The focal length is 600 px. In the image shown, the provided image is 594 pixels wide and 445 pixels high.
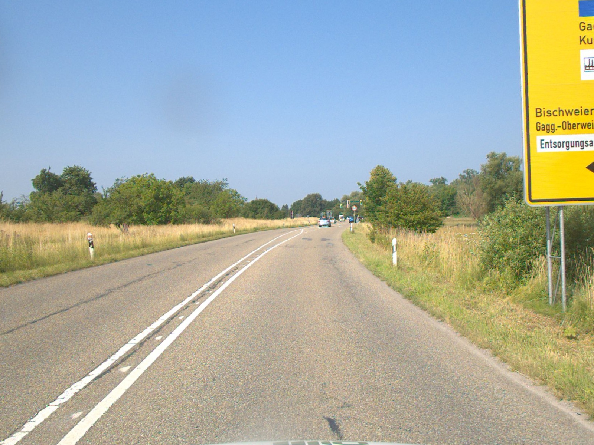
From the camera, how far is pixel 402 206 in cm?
3583

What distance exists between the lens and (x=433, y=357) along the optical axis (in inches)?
275

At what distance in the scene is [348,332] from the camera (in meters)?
8.49

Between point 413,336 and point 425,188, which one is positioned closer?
point 413,336

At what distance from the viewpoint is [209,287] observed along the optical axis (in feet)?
44.6

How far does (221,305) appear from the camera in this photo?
430 inches

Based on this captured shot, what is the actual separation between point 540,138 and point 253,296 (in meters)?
6.14

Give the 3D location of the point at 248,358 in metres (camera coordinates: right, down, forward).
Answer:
(-0.55, 1.48, 6.84)

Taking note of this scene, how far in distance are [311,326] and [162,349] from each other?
2494 mm

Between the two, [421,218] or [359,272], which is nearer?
[359,272]

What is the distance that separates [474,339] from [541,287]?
14.1 ft

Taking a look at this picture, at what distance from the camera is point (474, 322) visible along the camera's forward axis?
333 inches

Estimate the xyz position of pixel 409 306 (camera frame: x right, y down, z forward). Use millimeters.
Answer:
(2120, 1519, 11350)

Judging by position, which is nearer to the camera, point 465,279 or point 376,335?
point 376,335

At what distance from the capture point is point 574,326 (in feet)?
28.6

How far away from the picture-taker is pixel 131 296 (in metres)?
11.9

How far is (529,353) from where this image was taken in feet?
22.1

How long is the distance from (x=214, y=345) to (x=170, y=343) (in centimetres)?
54

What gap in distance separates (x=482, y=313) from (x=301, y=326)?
3646 mm

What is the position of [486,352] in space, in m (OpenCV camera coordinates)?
(2.30, 1.50, 7.31)

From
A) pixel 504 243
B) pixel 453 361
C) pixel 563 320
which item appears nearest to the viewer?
pixel 453 361

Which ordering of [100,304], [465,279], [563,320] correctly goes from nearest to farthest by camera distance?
[563,320]
[100,304]
[465,279]

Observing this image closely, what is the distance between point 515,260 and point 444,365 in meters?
7.20
